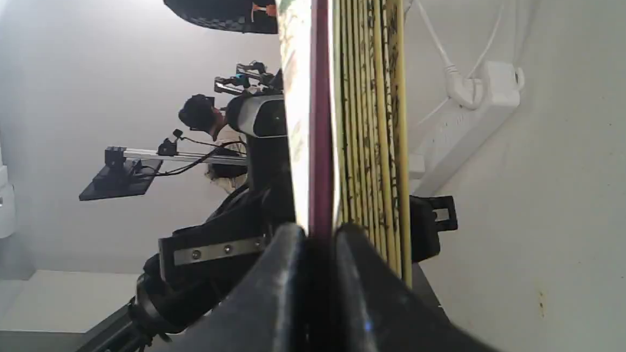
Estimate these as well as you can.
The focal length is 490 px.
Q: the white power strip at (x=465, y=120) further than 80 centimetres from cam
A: No
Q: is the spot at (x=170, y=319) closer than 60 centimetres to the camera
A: Yes
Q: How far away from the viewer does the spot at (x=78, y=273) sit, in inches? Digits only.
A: 168.7
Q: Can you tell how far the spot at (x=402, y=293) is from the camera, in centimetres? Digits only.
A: 8.1
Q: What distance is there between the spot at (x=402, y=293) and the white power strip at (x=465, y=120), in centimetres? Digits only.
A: 49.7
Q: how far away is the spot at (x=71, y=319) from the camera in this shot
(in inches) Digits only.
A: 156.6
